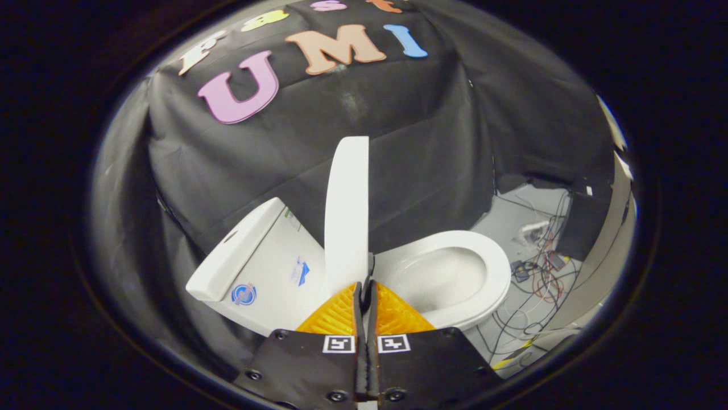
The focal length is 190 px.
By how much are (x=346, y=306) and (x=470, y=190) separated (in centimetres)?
98.2

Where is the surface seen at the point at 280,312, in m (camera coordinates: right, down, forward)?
(-0.161, 0.209, 0.266)

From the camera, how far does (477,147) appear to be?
822 millimetres

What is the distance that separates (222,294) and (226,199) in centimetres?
50.0

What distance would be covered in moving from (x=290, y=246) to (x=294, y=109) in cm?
50.9

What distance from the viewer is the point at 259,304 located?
0.235m

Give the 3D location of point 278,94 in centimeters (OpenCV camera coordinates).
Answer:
(-30.6, -46.2, 45.5)

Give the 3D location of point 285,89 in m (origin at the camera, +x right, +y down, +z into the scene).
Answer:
(-0.282, -0.483, 0.453)

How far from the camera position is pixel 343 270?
0.134 m

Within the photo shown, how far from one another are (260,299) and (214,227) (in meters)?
0.507

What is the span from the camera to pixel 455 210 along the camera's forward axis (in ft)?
2.938

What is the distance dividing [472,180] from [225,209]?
3.751 ft

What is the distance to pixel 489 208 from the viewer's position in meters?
0.991

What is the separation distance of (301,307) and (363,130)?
0.653 meters

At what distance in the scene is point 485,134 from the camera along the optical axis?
2.699ft

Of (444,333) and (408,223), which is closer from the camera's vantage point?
(444,333)

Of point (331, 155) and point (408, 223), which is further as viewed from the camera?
point (408, 223)

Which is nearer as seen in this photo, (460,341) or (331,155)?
(460,341)

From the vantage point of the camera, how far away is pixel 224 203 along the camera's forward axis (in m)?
0.531

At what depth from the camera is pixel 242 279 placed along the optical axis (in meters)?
0.229

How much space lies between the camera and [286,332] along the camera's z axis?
0.062m

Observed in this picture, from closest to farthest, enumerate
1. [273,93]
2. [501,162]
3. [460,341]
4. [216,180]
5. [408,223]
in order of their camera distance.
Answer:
[460,341] < [273,93] < [216,180] < [408,223] < [501,162]

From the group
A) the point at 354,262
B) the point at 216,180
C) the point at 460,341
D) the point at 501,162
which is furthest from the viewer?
the point at 501,162
